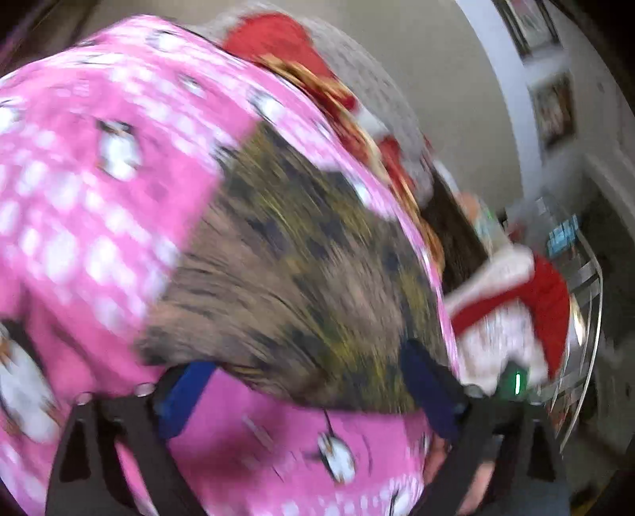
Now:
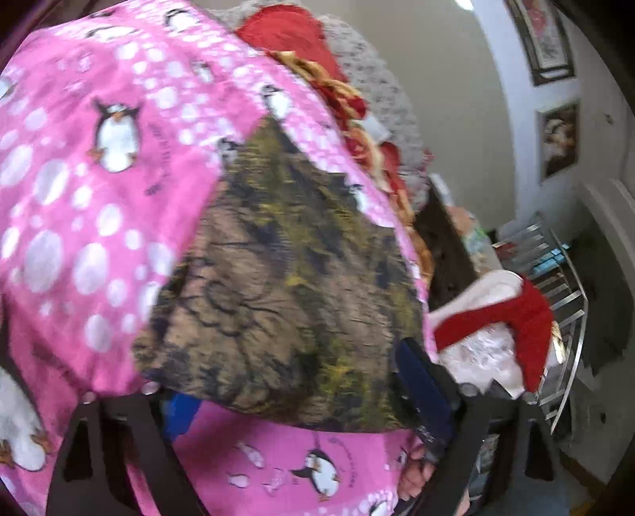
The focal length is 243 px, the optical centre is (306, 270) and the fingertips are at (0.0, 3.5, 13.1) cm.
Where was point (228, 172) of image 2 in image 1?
[225, 174]
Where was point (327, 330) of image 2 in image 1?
[333, 317]
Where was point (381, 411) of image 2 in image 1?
[398, 393]
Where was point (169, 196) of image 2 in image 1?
[171, 197]
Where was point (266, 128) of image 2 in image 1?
[260, 133]
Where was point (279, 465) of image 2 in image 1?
[292, 448]
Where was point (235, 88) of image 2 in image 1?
[227, 99]
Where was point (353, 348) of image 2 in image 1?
[360, 332]
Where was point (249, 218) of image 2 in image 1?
[246, 214]
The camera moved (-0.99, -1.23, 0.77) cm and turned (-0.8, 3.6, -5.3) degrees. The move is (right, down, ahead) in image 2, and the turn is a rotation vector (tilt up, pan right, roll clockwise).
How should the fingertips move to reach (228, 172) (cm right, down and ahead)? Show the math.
In image 1: (225, 174)
Lens distortion: too large to triangulate
Depth ≈ 15.1 cm
Right of the camera ≈ -5.4 cm
Down from the camera ≈ -6.8 cm
From the fingertips = (right, down, depth) - fingertips = (-5.4, -6.8, 15.1) - (0.0, 3.5, 13.1) = (-5.4, -10.3, 2.0) cm
If I closed now, would that point be between the fingertips? no
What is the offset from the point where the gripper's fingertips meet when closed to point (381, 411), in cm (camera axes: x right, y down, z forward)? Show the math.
In image 1: (398, 393)
Lens distortion: too large to triangulate
Depth ≈ 19.9 cm
Right of the camera ≈ 7.2 cm
Down from the camera ≈ 13.5 cm
From the fingertips = (right, down, depth) - fingertips = (7.2, 13.5, 19.9) - (0.0, 3.5, 13.1) = (7.2, 10.0, 6.8) cm
If I closed now, would that point be between the fingertips? no
